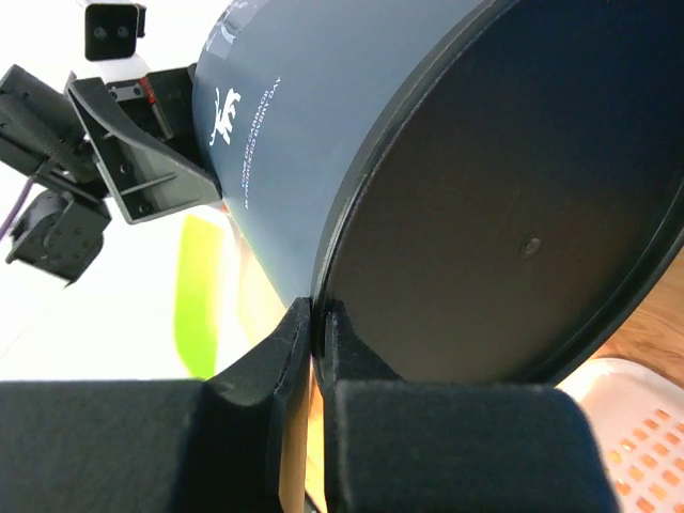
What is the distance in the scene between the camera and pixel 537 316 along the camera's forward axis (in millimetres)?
204

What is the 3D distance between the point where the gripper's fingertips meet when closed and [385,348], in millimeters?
33

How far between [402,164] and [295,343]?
0.061 meters

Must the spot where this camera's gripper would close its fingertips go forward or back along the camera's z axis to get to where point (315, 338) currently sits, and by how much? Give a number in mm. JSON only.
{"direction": "back", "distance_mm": 29}

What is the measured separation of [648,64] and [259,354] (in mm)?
167

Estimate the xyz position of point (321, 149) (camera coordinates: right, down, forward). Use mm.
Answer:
(-5, -31, 122)

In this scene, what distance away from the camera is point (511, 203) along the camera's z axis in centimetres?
15.7

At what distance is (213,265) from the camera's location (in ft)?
2.363

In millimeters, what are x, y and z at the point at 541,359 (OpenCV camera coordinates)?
(110, 58, 225)

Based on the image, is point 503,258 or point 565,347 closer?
point 503,258

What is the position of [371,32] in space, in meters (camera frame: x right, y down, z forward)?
(0.009, -0.061, 0.114)

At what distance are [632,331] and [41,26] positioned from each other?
807 millimetres

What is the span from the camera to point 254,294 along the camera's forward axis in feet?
1.454

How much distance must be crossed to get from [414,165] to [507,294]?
0.296ft

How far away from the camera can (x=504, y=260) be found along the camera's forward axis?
17.2cm

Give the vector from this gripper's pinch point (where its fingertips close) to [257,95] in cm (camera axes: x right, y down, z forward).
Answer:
(-2.4, -7.8, 0.4)

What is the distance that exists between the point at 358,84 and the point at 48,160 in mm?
341

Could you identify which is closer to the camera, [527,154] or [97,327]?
[527,154]

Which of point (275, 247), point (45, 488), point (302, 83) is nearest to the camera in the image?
point (45, 488)

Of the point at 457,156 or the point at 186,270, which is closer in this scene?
the point at 457,156

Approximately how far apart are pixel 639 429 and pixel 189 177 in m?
0.322

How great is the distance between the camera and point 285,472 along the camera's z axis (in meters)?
0.066

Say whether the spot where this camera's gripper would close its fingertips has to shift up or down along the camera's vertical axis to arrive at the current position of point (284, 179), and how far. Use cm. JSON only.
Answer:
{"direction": "up", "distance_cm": 4.4}

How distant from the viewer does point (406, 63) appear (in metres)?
0.101

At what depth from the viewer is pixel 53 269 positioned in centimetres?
37.3

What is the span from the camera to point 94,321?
0.779 metres

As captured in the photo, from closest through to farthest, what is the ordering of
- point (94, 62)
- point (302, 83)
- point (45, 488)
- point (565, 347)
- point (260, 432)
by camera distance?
point (45, 488)
point (260, 432)
point (302, 83)
point (565, 347)
point (94, 62)
